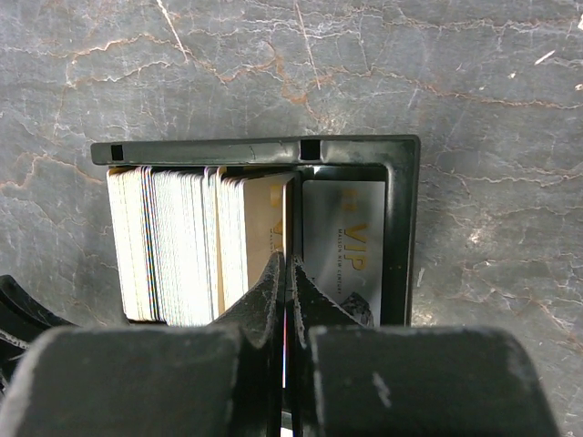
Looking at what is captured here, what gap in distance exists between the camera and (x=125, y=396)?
30mm

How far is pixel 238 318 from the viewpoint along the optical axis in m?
0.083

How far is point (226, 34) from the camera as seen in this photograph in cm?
20.9

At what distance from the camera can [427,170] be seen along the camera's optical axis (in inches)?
7.15

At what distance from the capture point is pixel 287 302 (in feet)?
0.316

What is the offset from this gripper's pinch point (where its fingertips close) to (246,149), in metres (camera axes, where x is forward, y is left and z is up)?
(0.014, 0.018, 0.050)

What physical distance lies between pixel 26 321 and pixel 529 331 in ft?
0.959

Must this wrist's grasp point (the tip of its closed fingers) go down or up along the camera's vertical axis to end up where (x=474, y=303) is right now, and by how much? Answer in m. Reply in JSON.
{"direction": "down", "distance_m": 0.026}

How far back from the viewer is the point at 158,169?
18.1 centimetres

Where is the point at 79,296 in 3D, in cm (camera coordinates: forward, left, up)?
(30.9, 18.4, -6.7)

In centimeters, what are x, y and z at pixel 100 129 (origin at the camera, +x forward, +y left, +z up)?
(26.1, 14.0, 6.7)

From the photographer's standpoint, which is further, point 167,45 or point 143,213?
point 167,45

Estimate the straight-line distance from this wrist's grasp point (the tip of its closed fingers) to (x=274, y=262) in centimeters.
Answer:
1.7

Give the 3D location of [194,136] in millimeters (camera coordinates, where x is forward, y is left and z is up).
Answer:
(231, 62, 54)

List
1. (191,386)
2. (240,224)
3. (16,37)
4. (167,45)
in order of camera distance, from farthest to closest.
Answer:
(16,37) → (167,45) → (240,224) → (191,386)

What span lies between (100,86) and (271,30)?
138 mm

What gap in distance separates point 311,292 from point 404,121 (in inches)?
4.67

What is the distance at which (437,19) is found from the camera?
0.167m

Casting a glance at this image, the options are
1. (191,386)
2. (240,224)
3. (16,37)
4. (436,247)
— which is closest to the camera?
(191,386)

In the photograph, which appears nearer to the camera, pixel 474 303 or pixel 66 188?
pixel 474 303

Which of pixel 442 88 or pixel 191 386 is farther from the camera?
pixel 442 88

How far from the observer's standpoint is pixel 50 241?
31.0 centimetres

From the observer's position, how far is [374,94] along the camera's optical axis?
18.4 cm

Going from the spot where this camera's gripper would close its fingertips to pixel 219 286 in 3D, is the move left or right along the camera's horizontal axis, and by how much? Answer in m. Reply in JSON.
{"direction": "left", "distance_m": 0.033}

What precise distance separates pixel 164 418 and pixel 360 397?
0.054ft

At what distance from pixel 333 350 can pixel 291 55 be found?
19.3 centimetres

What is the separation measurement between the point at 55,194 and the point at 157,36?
16.2 centimetres
